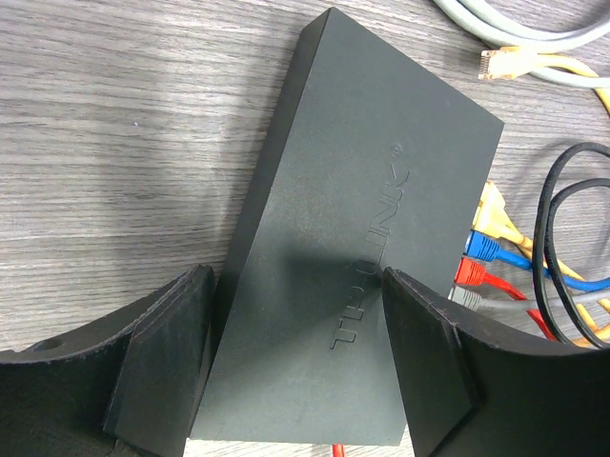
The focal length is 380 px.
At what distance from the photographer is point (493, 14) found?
0.178 meters

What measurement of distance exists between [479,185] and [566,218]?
0.418 ft

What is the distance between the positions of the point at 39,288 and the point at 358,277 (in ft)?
0.377

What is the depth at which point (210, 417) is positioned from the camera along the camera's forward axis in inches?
5.10

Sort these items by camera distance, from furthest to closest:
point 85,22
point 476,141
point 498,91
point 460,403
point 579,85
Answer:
point 579,85
point 498,91
point 476,141
point 85,22
point 460,403

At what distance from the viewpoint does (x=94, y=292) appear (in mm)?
136

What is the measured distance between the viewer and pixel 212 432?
130 millimetres

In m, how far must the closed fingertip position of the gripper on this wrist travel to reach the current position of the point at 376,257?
0.032

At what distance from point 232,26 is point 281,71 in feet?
0.080

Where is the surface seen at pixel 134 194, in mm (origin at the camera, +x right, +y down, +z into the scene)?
(-62, -13, 135)

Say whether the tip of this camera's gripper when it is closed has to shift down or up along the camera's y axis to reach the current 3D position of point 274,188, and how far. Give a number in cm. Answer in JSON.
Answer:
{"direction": "up", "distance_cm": 3.3}

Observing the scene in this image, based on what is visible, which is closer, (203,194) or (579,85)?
(203,194)

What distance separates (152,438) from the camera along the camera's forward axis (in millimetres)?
89

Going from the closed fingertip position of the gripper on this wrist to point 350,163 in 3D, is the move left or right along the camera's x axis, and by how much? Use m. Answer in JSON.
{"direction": "right", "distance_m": 0.020}

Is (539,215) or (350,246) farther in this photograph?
(539,215)

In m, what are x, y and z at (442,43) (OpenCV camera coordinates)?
(0.066, -0.091, 0.180)

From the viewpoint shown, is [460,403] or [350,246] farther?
[350,246]

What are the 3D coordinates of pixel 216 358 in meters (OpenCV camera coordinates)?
(-0.031, 0.044, 0.128)

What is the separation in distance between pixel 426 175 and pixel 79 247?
13.5 cm

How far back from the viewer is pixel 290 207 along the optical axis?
0.132 m

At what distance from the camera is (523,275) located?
244 millimetres

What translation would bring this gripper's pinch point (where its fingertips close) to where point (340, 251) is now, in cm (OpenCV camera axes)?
(1.7, -1.0, -0.7)

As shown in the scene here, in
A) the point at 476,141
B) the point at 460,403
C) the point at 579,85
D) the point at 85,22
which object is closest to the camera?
the point at 460,403

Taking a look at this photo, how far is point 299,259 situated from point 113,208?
69 millimetres

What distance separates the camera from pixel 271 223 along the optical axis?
130 millimetres

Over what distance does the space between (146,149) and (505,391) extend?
0.129 metres

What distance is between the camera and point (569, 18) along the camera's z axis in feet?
0.702
